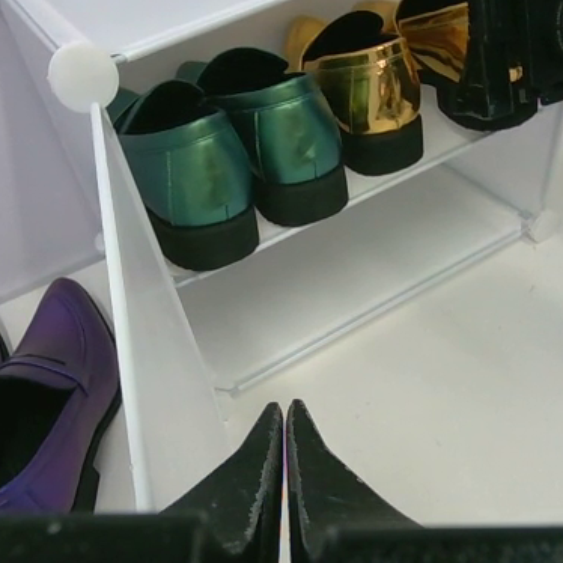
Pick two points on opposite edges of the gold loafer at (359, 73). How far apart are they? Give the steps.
Actual size ≈ 14.0 cm
Endpoints: (329, 22), (411, 163)
Size in pixels = sqrt((411 - 329)^2 + (163 - 22)^2) = 163 px
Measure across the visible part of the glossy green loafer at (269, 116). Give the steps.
Actual size ≈ 16.2 cm
Endpoints: (230, 50), (329, 216)
Size in pixels = sqrt((329 - 230)^2 + (216 - 50)^2) = 193 px
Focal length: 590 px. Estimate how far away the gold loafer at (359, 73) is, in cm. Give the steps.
Distance from the camera = focal length * actual size / size in pixels = 590 * 14.0 / 163 = 50.7 cm
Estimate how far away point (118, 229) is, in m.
0.269
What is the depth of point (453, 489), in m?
0.476
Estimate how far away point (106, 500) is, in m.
0.507
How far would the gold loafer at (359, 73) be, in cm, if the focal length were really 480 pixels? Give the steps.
Distance from the camera = focal length * actual size / size in pixels = 480 * 14.0 / 163 = 41.2 cm
